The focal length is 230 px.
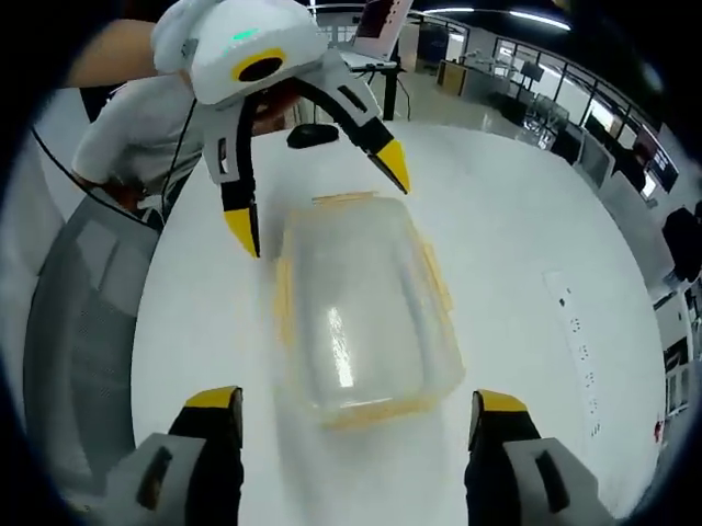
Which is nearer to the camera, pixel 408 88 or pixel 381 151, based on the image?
pixel 381 151

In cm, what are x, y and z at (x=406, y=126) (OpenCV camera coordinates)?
(12.5, -35.7, 44.1)

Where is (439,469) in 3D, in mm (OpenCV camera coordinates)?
(79, 172, 146)

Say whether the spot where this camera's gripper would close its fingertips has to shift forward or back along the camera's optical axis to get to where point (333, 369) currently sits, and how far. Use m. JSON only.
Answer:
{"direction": "forward", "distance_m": 0.069}

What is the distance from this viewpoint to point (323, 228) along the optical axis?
276 mm

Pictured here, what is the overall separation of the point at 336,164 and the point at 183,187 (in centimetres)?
31.3

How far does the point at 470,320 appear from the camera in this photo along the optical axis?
21.8 centimetres

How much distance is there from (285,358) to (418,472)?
0.542 ft

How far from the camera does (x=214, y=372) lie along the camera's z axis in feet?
0.624

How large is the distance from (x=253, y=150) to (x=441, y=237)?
40.0 centimetres

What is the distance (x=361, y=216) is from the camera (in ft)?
0.938

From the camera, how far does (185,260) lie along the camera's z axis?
0.258 m

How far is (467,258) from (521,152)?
19.57 inches

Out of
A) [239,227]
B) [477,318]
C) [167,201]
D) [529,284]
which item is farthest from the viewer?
[167,201]

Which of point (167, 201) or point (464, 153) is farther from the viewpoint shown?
point (167, 201)

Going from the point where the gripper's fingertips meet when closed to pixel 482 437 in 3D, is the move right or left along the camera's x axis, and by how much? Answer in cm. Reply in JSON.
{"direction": "right", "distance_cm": 3.7}

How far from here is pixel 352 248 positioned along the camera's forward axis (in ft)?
0.857

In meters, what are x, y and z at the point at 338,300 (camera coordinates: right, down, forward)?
(-0.014, 0.021, 0.230)

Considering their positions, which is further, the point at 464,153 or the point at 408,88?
the point at 408,88

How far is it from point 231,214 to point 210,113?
8.1 centimetres

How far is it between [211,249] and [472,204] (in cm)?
38.1

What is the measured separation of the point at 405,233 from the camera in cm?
27.4

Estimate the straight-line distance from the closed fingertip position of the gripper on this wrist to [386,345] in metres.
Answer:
0.083

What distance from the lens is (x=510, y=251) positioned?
265 mm

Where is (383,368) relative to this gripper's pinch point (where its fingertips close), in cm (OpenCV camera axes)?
(1.7, 2.5, 7.0)

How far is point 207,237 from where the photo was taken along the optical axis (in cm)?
27.7

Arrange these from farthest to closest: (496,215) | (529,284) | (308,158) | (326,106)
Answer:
(308,158), (496,215), (529,284), (326,106)
